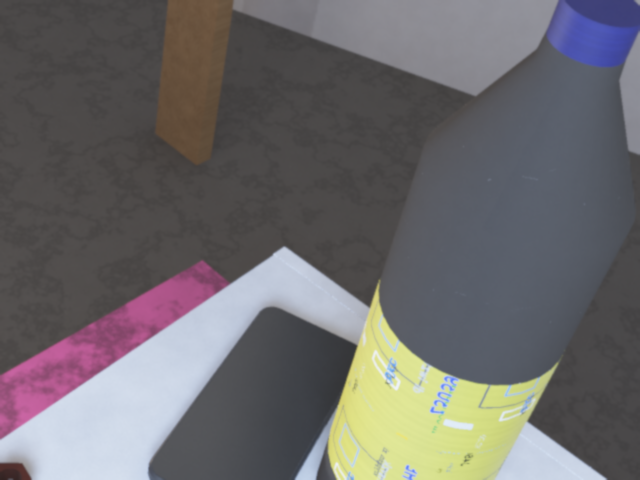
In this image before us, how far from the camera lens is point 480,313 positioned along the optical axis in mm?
390

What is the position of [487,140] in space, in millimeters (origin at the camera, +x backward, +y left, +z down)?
(-366, -62, -37)

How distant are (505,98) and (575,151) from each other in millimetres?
32

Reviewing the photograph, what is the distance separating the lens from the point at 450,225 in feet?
1.235

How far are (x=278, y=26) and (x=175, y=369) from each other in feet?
9.289

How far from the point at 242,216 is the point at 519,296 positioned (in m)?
2.216

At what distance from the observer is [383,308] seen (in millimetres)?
434

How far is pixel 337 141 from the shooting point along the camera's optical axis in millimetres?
2897

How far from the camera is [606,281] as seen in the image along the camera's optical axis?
266.4 centimetres

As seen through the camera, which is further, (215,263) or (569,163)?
(215,263)

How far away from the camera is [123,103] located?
2.835 m

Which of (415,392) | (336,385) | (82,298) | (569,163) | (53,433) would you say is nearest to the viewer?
(569,163)

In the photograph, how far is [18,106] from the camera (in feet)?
8.969

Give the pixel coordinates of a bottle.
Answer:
(493, 260)

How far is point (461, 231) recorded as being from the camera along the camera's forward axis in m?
0.373

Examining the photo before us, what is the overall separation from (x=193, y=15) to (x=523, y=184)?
218.0cm

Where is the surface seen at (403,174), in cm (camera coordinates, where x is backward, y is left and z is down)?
(-284.0, -23.9, -18.8)

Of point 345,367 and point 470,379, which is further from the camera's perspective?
point 345,367
